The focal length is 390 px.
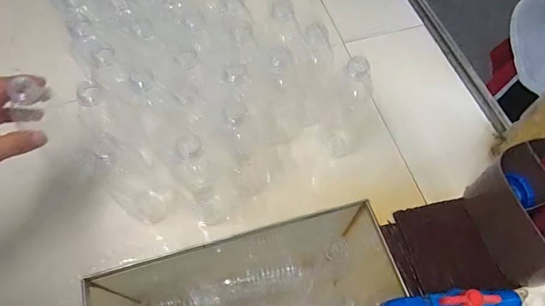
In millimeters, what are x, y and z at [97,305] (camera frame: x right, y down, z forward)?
(-237, 207, 514)

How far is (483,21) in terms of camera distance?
213.0cm

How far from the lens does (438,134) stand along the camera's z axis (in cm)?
63.6

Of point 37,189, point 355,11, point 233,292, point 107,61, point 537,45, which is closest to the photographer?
point 107,61

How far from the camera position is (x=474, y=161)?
585 millimetres

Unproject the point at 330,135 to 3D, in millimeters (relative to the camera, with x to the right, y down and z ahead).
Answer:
(87, -26, 582)

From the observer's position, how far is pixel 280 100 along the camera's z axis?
559 millimetres

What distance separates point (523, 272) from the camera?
19.32 inches

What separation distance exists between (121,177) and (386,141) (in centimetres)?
37.6

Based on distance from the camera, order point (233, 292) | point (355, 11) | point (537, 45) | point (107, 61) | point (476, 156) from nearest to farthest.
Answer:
point (107, 61) < point (476, 156) < point (233, 292) < point (355, 11) < point (537, 45)

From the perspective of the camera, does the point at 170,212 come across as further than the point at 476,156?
No

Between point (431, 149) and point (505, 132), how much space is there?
10.8 centimetres

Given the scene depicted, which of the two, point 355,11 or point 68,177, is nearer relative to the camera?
point 68,177

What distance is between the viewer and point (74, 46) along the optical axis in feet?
1.610

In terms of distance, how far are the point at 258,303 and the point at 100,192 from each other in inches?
15.40

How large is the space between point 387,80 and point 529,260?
35.4 cm

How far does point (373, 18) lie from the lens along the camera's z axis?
0.812 meters

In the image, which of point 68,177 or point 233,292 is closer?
point 68,177

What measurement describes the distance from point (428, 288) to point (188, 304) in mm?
358

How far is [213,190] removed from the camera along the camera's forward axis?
54.4 cm

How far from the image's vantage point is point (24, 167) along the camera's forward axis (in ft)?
1.620

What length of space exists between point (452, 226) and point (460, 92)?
249 millimetres

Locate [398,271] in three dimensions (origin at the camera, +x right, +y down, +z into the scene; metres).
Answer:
(0.165, 0.156, 0.503)
